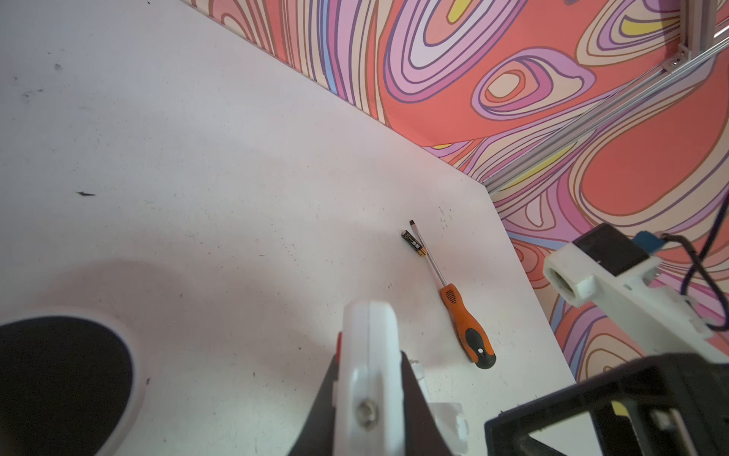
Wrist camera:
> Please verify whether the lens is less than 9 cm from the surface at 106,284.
No.
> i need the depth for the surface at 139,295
Approx. 15.3 cm.
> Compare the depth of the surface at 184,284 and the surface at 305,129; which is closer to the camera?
The surface at 184,284.
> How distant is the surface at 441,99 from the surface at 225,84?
Approx. 39.6 cm.
